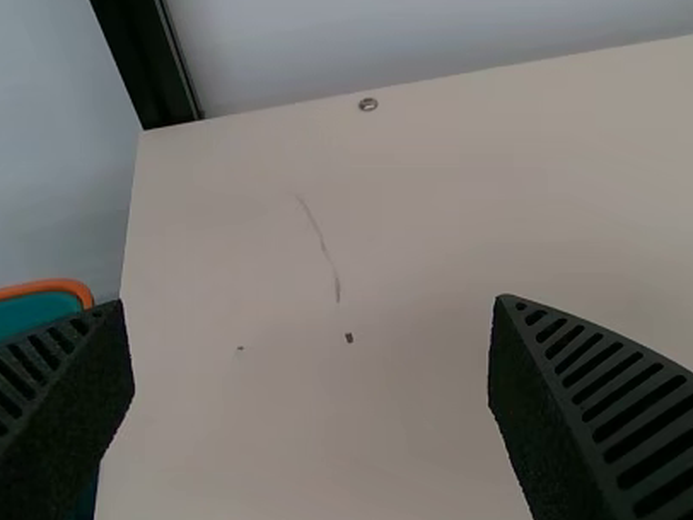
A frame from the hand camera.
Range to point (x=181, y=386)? 0.341 m
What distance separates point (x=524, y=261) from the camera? 0.372 m
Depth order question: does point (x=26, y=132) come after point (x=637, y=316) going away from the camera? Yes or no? yes
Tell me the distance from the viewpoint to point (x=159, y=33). 0.458 m
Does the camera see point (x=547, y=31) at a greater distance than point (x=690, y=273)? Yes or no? yes
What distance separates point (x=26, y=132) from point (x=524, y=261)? 0.407 m
